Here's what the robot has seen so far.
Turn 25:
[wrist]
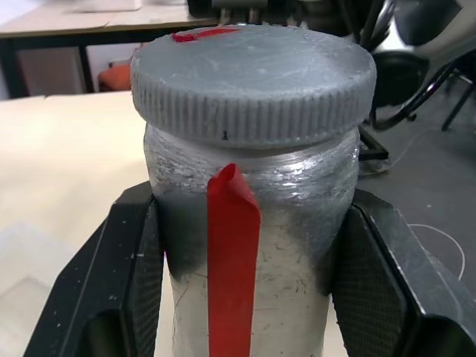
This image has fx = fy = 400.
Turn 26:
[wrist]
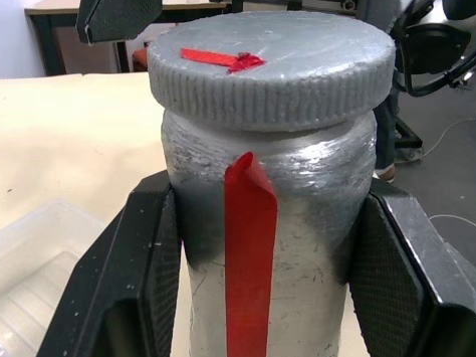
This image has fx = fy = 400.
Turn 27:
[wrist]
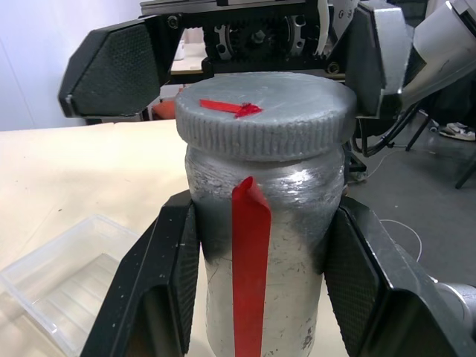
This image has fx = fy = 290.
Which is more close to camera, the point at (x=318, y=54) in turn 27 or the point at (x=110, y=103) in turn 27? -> the point at (x=110, y=103) in turn 27
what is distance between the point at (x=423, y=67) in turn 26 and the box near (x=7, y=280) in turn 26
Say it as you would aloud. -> thirty-eight centimetres
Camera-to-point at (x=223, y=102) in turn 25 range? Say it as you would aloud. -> six centimetres
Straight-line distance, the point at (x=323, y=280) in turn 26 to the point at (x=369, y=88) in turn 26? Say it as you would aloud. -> four centimetres
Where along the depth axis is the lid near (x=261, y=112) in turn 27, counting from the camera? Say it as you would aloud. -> six centimetres
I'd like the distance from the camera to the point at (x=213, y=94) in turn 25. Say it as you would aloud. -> six centimetres
